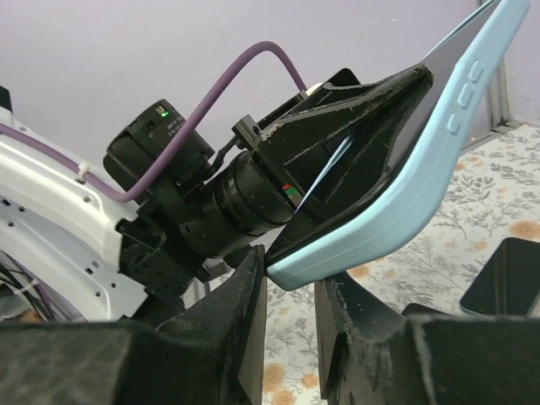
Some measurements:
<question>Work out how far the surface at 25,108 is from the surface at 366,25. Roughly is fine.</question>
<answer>approximately 23 inches</answer>
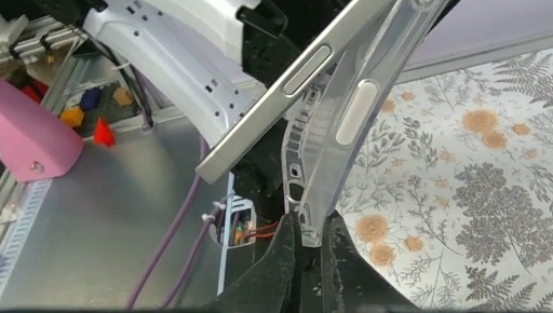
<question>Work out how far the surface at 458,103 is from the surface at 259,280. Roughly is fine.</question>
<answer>approximately 25 inches</answer>
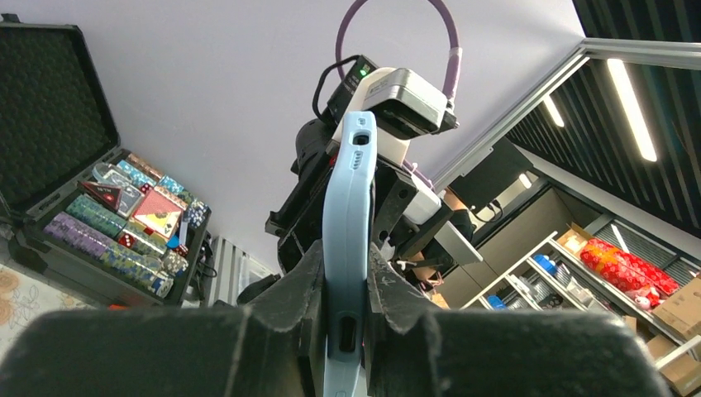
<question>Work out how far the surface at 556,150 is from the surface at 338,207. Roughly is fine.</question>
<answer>approximately 203 inches</answer>
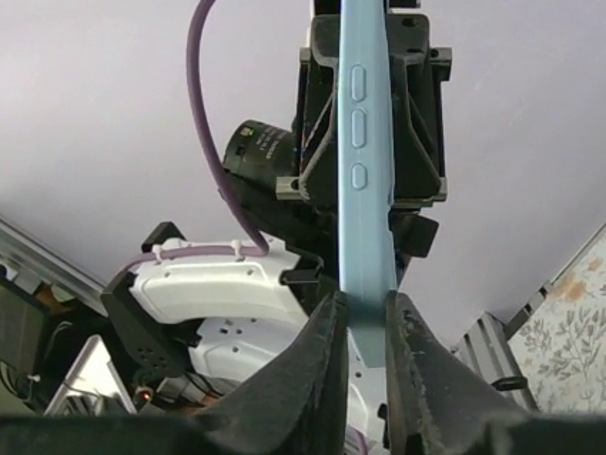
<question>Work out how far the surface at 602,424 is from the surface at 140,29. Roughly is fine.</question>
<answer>approximately 33 inches</answer>
